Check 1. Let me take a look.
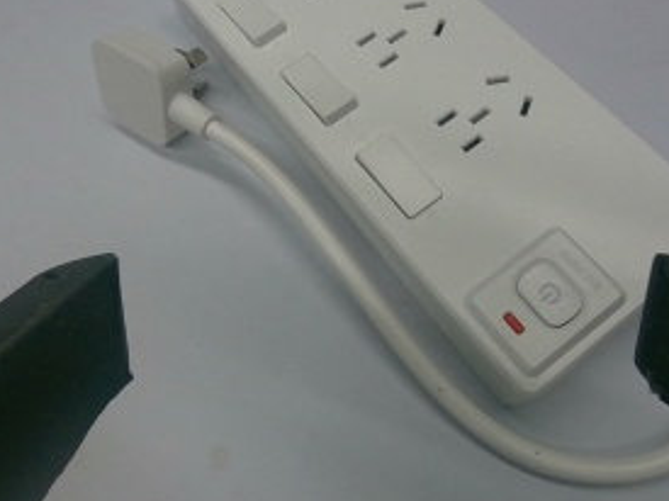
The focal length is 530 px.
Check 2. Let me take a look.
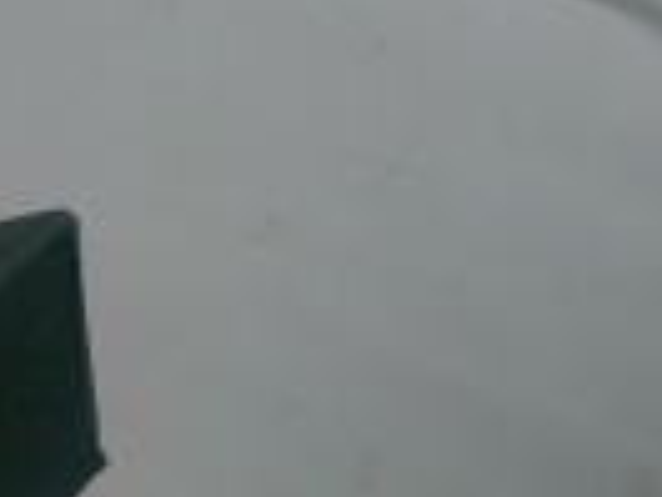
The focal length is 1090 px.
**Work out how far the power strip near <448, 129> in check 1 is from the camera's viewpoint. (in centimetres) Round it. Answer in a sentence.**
The distance from the camera to the power strip near <448, 129> in check 1 is 17 cm.

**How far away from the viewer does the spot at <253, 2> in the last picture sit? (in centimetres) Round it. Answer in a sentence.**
The camera is separated from the spot at <253, 2> in the last picture by 25 cm.

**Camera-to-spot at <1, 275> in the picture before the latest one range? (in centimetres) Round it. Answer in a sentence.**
From where the picture was taken, the spot at <1, 275> in the picture before the latest one is about 20 cm away.

